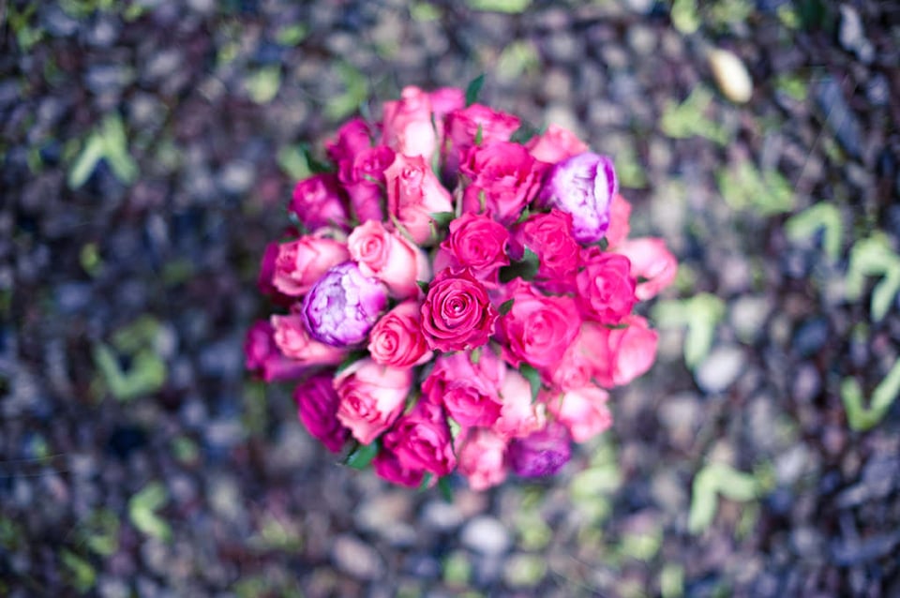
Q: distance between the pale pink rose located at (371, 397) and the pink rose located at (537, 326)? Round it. 4 in
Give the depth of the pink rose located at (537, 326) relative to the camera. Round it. 22 in
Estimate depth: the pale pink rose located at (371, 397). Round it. 23 in
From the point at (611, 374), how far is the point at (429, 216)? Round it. 6 in
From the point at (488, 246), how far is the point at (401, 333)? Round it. 3 in
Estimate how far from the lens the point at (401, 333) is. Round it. 22 in
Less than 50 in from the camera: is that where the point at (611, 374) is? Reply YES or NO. YES
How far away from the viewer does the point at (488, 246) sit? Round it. 21 in
